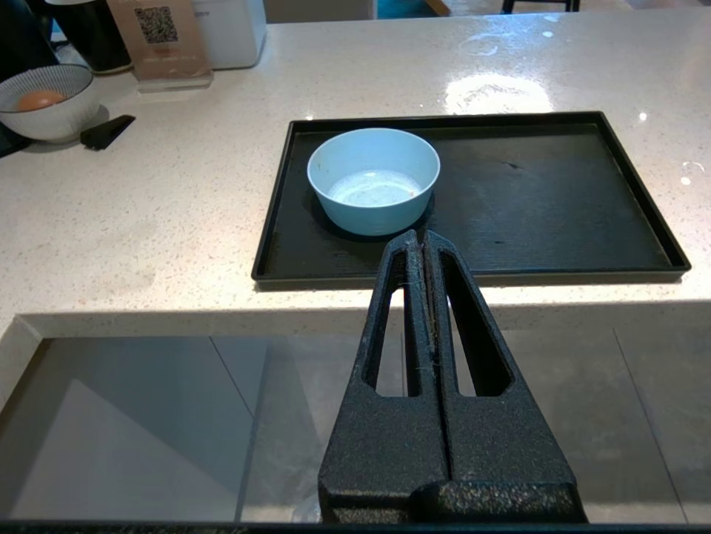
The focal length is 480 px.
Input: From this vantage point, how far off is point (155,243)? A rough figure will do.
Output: About 46 cm
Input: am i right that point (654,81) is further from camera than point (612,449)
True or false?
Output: False
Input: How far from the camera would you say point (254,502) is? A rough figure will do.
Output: About 107 cm
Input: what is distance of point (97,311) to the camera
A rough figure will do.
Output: About 41 cm
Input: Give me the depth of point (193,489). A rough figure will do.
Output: About 79 cm
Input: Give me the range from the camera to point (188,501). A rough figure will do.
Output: About 77 cm
